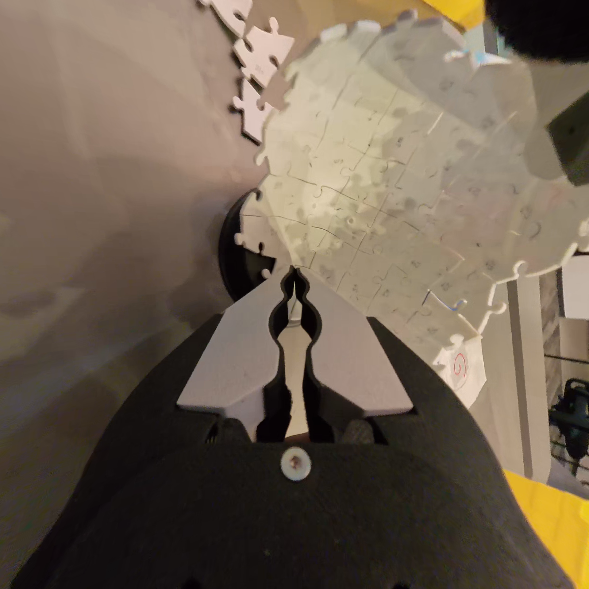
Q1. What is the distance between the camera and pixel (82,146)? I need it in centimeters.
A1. The depth is 10.3 centimeters.

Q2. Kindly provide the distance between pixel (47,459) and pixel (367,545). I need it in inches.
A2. Looks like 5.1 inches.

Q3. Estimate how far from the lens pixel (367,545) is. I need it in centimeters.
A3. Roughly 4.0 centimeters from the viewpoint.

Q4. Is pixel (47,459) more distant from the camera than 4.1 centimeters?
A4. Yes

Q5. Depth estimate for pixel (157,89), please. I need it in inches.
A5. Pixel (157,89) sits about 4.6 inches away.

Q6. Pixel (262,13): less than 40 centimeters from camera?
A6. Yes

